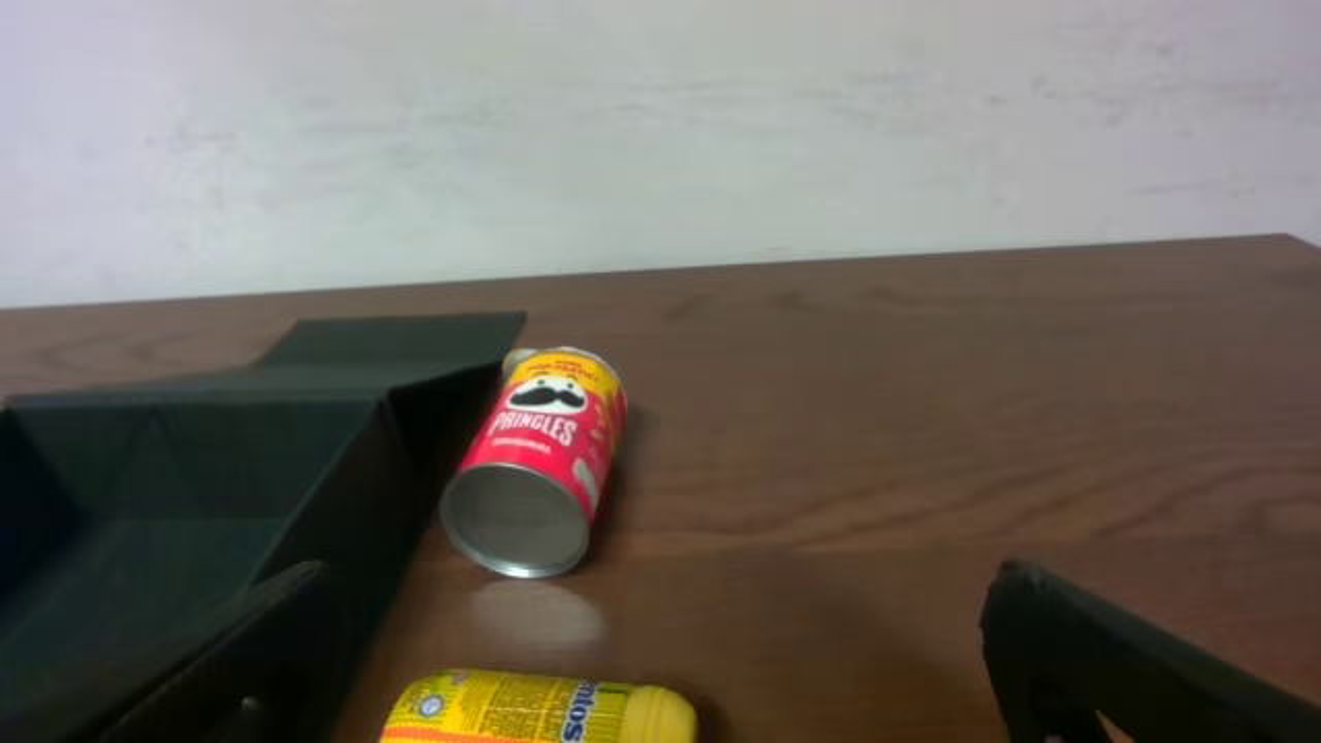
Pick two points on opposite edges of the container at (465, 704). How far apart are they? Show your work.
Real size ≈ 9.1 cm
Opposite edges: (395, 705), (690, 705)
Size in the image = 690 − 395 = 295 px
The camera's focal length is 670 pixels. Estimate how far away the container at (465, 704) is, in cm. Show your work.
Distance = focal length × real size ÷ size in the image = 670 × 9.1 ÷ 295 = 20.7 cm
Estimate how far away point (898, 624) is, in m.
0.28
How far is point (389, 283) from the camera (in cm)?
61.8
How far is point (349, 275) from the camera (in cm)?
61.5
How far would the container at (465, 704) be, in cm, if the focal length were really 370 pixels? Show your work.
Distance = focal length × real size ÷ size in the image = 370 × 9.1 ÷ 295 = 11.4 cm
